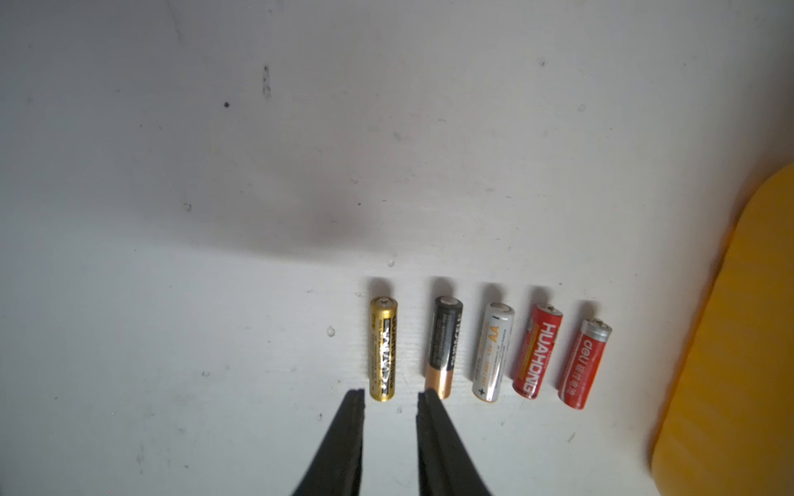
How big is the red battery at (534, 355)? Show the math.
Physical size ≈ 4.9 cm
Opposite edges: (522, 396), (550, 305)
Apparent size = √((550 − 522)² + (396 − 305)²) = 95 px
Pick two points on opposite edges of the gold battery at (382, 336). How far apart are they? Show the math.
Physical size ≈ 5.0 cm
Opposite edges: (382, 401), (383, 296)
Apparent size = √((383 − 382)² + (401 − 296)²) = 105 px
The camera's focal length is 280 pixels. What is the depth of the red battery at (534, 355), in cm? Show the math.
Distance = focal length × physical size ÷ apparent size = 280 × 4.9 ÷ 95 = 14.4 cm
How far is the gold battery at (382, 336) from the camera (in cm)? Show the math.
Distance = focal length × physical size ÷ apparent size = 280 × 5.0 ÷ 105 = 13.3 cm
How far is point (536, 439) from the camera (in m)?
0.174
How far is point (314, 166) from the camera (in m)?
0.123
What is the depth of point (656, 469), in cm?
18.1
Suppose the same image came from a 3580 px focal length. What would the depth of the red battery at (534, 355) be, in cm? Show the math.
Distance = focal length × physical size ÷ apparent size = 3580 × 4.9 ÷ 95 = 184.7 cm
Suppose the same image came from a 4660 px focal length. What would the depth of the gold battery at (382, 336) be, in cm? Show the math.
Distance = focal length × physical size ÷ apparent size = 4660 × 5.0 ÷ 105 = 221.9 cm
